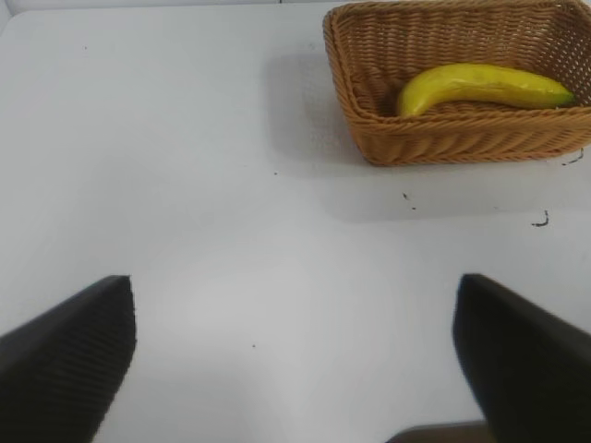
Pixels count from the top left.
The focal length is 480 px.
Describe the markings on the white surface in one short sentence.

It has a few small dark specks and short dark marks scattered on it.

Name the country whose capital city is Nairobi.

Kenya

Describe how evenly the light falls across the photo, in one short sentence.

The middle is brightly lit, while the lower corners are very dark.

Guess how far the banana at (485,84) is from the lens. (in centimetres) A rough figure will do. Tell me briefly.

Depth: 50 centimetres.

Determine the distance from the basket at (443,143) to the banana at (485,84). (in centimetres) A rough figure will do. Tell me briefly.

Close to 11 centimetres.

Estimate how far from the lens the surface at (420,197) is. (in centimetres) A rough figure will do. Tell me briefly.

Around 46 centimetres.

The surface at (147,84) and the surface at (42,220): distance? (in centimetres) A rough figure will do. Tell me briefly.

~21 centimetres

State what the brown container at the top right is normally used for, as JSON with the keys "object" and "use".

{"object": "basket", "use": "holding or carrying items"}

